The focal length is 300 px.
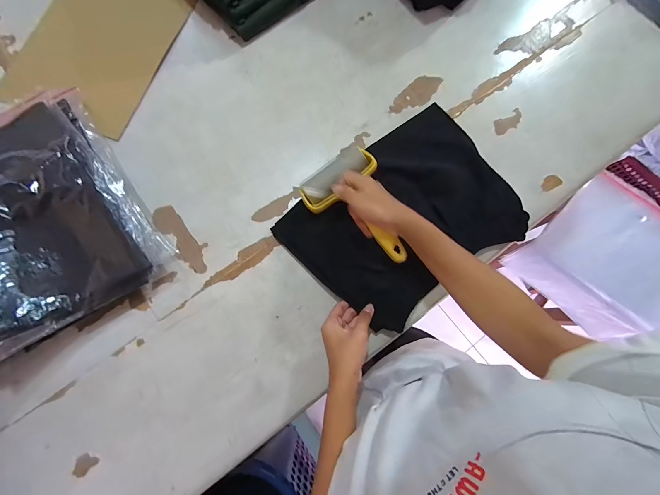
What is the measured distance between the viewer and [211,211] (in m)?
0.469

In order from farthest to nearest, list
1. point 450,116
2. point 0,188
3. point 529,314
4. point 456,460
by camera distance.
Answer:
point 450,116, point 0,188, point 529,314, point 456,460

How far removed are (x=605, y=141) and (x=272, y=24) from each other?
627 mm

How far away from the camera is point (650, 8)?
1.087 m

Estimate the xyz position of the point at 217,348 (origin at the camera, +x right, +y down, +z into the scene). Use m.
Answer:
(-0.163, 0.146, 0.428)

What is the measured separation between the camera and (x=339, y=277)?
0.430 metres

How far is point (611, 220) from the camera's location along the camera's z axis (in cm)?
69.0

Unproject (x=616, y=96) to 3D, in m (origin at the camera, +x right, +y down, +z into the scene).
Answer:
(0.480, -0.254, 0.498)

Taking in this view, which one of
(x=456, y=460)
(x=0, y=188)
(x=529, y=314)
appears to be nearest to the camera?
(x=456, y=460)

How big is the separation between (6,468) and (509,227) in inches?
30.13

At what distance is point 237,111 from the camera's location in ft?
1.686

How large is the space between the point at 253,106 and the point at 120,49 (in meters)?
0.294

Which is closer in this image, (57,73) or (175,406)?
(175,406)

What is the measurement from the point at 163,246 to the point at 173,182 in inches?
4.50

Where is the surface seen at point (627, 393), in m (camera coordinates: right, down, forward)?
(0.206, 0.101, 0.206)

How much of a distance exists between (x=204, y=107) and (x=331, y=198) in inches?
11.44

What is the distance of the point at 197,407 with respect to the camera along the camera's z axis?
16.21 inches

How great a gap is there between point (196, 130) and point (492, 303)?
513 millimetres

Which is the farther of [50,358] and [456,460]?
[50,358]

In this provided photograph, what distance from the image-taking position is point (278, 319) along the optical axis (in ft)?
1.414

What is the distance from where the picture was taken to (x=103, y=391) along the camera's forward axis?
41.7 cm

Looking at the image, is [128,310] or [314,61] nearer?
[128,310]

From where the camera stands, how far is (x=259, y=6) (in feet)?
1.702
